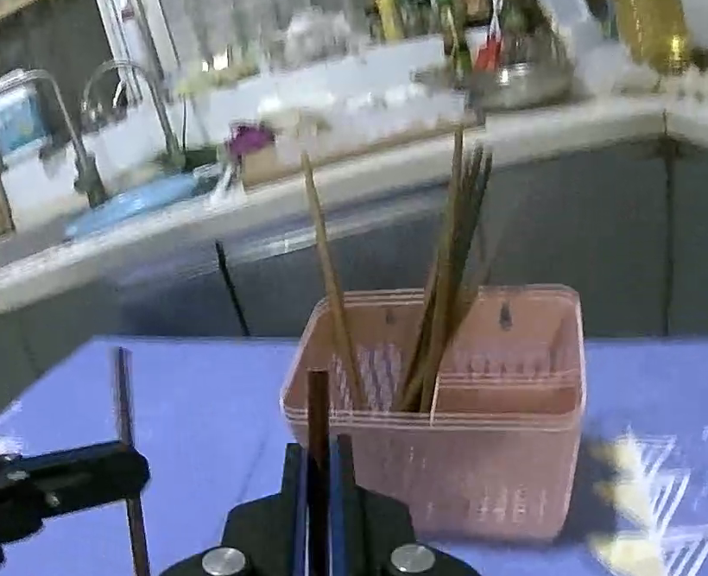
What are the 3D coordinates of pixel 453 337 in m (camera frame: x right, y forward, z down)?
(0.059, 0.309, 0.028)

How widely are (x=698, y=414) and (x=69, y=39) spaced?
4.793 ft

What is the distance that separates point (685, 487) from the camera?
0.923 feet

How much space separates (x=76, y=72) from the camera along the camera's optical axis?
1154 mm

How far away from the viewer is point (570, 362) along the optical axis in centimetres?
28.2

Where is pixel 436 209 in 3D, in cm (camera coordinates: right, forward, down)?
(12.0, 76.3, -11.5)

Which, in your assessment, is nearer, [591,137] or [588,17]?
[591,137]

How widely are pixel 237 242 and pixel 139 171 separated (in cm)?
55.4

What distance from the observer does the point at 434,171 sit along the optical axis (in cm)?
73.7

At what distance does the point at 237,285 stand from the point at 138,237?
0.532ft

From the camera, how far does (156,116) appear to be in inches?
44.99

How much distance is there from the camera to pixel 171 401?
0.51 metres

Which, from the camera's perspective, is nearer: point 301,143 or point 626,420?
point 626,420

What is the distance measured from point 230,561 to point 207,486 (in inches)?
13.46

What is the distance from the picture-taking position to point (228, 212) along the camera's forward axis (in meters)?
0.72

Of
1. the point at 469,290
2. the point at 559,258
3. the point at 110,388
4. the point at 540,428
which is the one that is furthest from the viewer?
the point at 559,258

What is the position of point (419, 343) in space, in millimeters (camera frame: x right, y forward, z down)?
(40, 319, 33)

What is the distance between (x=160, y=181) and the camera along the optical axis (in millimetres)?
1042

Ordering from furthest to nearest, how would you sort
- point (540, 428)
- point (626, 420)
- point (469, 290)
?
point (626, 420) → point (469, 290) → point (540, 428)

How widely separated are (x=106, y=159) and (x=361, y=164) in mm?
739

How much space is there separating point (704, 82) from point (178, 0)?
124.9 centimetres

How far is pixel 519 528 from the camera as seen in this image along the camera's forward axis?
10.97 inches

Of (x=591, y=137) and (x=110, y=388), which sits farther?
(x=591, y=137)
